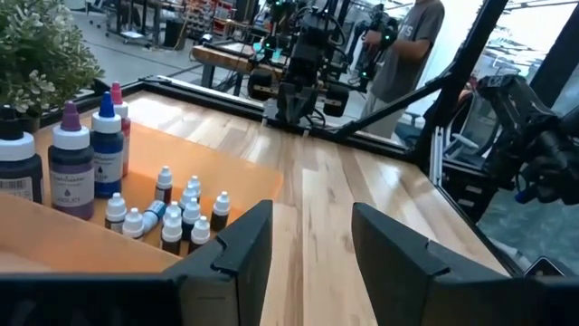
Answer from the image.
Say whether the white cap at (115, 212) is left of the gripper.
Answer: Yes.
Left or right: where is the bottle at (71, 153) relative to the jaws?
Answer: Left, I think.
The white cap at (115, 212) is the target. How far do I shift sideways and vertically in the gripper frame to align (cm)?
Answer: It's 17.0 cm left and 7.4 cm down in the gripper's frame.
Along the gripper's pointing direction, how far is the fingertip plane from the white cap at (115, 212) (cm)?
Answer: Still 13.5 cm.
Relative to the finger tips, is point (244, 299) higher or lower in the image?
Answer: In the image, point (244, 299) appears lower than the finger tips.
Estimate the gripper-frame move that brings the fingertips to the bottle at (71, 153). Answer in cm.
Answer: The TCP reaches the bottle at (71, 153) after a tool-frame translation of 21.0 cm left, 2.4 cm down and 15.3 cm forward.
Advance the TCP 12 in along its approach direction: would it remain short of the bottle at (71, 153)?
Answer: No.
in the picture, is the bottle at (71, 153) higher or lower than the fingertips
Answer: The bottle at (71, 153) is higher in the picture.
